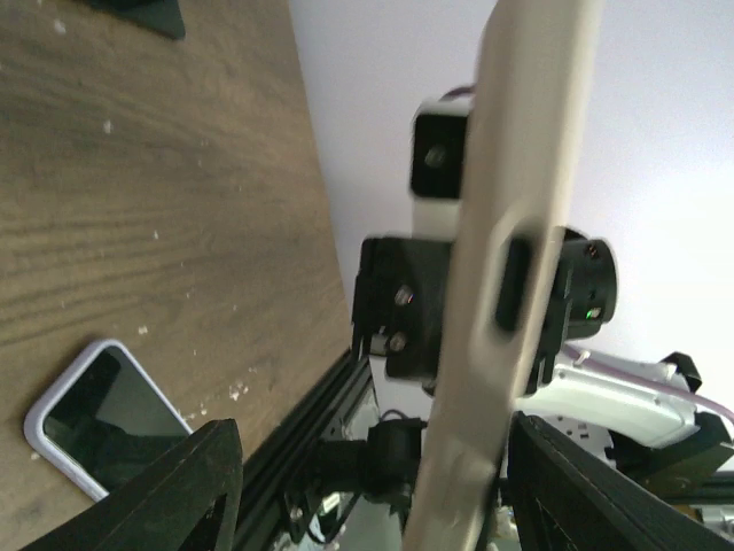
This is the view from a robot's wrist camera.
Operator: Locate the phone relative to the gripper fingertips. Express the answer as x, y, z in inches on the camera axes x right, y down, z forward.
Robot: [-6.6, 2.1, 7.1]
